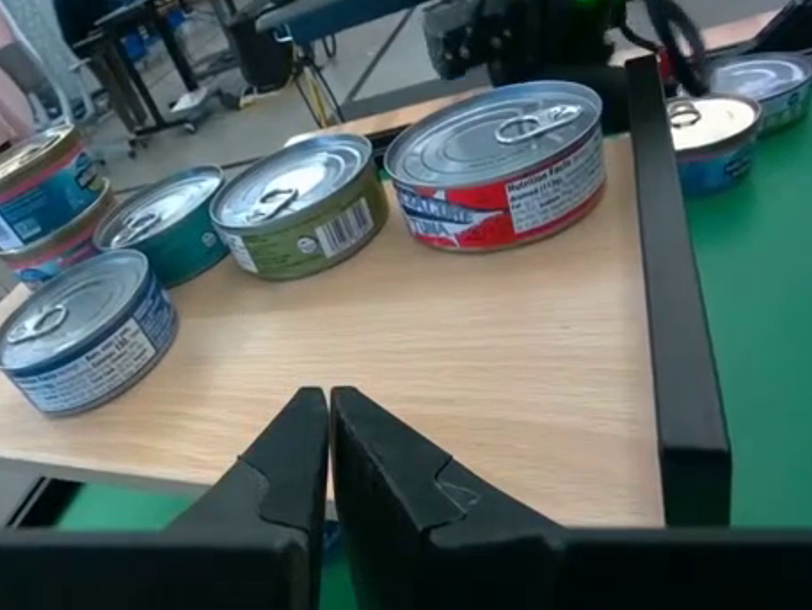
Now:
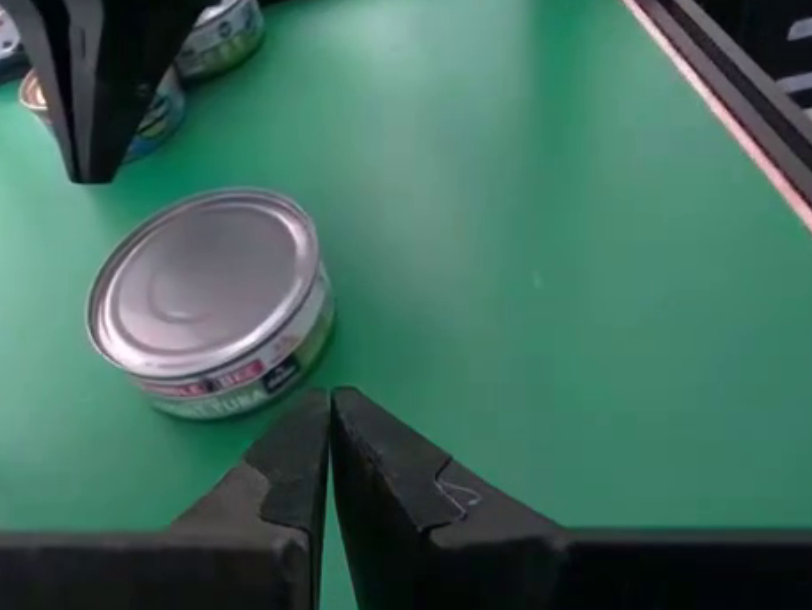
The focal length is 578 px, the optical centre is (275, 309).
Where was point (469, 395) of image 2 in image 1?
out of view
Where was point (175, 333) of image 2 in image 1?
out of view
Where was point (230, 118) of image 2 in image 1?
[810, 162]
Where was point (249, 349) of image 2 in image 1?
out of view
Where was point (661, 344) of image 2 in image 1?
out of view
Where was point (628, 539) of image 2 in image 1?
on the gripper
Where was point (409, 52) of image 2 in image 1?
out of view
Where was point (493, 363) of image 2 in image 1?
out of view
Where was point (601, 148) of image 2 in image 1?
out of view
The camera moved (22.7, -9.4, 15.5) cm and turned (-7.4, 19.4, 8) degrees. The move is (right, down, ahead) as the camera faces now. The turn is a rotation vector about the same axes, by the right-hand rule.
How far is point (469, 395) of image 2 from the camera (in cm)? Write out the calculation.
In image 1: out of view, so can't triangulate
Estimated depth ≈ 17.7 cm
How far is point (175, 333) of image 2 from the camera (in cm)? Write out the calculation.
In image 1: out of view, so can't triangulate
Estimated depth ≈ 18.5 cm
